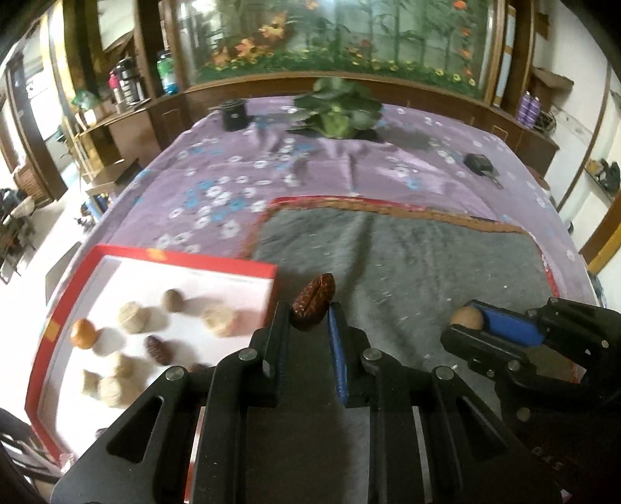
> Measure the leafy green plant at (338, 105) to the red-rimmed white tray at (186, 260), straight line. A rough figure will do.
0.33 m
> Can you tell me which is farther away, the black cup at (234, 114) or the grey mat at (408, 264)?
the black cup
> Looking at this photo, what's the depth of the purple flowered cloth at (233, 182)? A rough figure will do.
0.32 m
